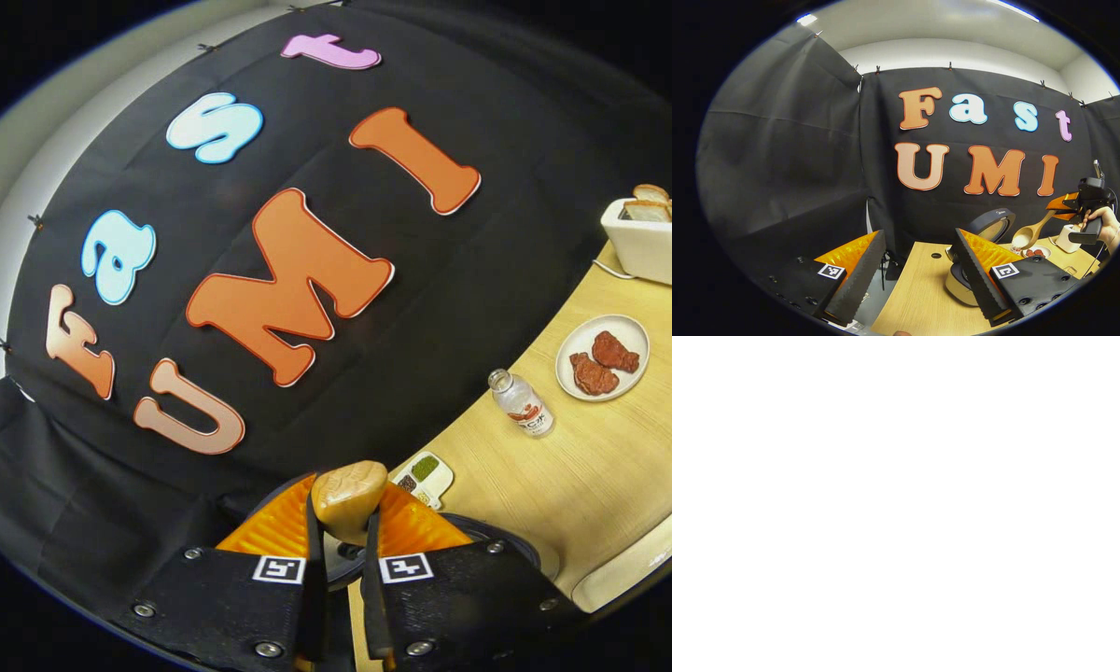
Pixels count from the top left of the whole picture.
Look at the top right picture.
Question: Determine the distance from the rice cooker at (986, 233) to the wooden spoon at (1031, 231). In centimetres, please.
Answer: roughly 16.0cm

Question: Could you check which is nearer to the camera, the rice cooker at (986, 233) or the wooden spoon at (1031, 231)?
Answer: The wooden spoon is the nearer one.

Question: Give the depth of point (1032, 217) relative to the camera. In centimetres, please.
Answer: 61.3cm from the camera.

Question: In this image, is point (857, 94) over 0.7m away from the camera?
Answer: yep

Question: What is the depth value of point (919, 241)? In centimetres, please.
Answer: Roughly 92.5cm from the viewpoint.

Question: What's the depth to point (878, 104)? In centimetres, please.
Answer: Looks like 94.7cm.

